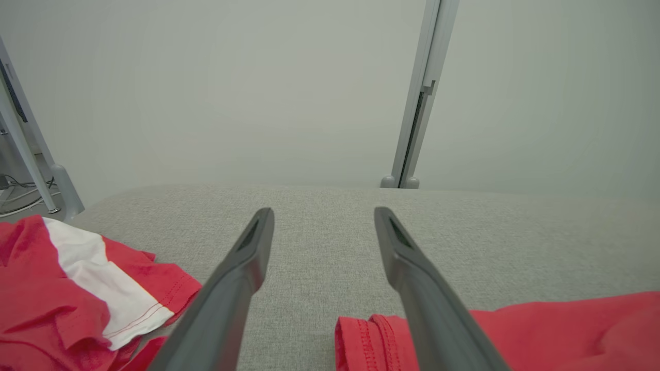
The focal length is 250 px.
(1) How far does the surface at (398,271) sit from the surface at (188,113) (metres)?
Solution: Approximately 0.708 metres
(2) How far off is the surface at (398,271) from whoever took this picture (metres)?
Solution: Approximately 0.078 metres
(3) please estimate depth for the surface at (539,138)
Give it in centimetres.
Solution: Approximately 69.2 centimetres
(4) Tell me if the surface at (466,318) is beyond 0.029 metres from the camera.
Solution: Yes
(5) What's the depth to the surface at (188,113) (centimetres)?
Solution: Approximately 63.0 centimetres
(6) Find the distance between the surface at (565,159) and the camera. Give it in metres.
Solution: Approximately 0.726 metres
